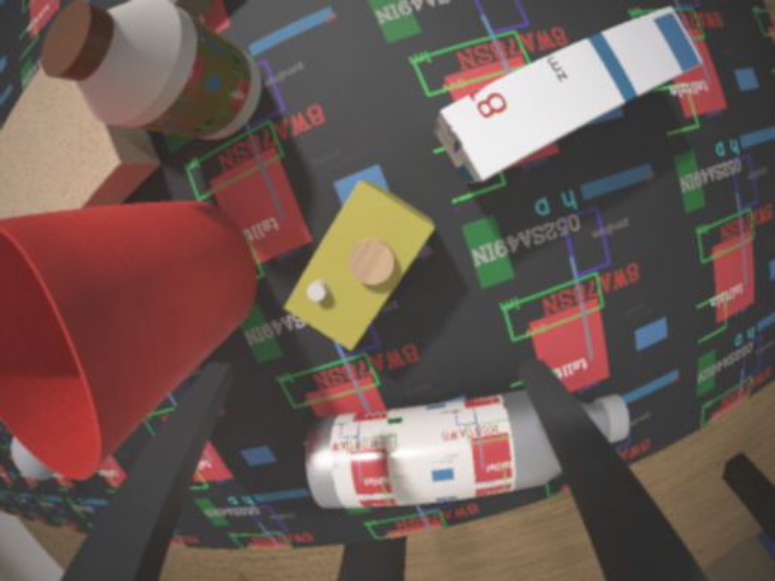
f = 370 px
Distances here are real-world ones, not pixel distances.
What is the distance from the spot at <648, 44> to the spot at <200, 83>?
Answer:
roughly 0.207 m
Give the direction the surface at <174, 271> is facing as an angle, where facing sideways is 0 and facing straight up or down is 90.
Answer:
roughly 2°
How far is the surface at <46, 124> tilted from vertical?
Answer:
roughly 90°
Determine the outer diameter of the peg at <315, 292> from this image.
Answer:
roughly 0.008 m
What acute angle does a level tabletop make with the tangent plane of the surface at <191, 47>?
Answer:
roughly 90°
